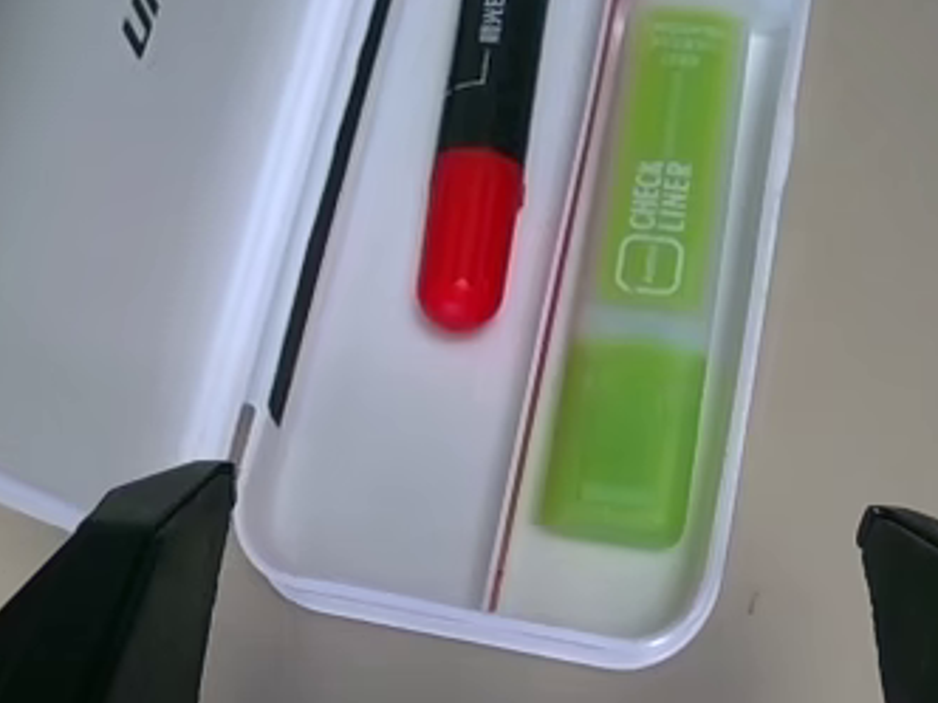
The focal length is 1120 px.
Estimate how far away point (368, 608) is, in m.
0.202
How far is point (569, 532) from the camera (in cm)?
20.1
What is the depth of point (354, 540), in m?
0.207
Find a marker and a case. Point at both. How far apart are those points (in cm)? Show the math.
Marker: at (476, 199), depth ≈ 21.3 cm
Case: at (111, 241), depth ≈ 17.4 cm
Gap across the image ≈ 5.9 cm
Depth gap = 21.3 − 17.4 = 3.9 cm
Straight-line distance = √(gap across the image² + depth gap²) = √(5.9² + 3.9²) = 7.1 cm
